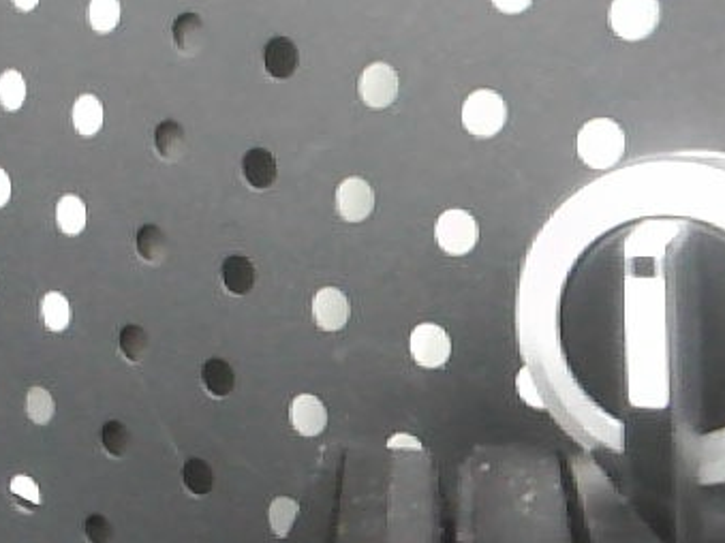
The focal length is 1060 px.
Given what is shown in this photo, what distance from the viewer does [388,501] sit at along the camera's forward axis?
0.10m

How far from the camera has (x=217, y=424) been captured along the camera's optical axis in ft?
0.54

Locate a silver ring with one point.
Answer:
[693,315]

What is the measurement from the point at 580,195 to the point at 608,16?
2.7 cm

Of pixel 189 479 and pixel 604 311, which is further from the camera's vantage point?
pixel 189 479

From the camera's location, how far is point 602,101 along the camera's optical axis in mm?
128

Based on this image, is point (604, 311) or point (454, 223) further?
point (454, 223)

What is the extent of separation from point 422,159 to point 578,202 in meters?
0.03

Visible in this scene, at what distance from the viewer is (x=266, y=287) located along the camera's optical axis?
0.16 metres

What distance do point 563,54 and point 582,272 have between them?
3.1 cm

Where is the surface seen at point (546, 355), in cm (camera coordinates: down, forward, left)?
(1.0, 11.9, -2.1)

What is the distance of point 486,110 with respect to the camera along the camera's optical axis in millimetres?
135

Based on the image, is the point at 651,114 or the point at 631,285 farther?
the point at 651,114

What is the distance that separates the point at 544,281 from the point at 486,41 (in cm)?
3.5

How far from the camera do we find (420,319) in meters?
0.14

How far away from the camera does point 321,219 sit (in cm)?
15.0

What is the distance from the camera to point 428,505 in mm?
102

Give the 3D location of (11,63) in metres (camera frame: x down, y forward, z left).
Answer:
(-0.034, 0.176, 0.056)
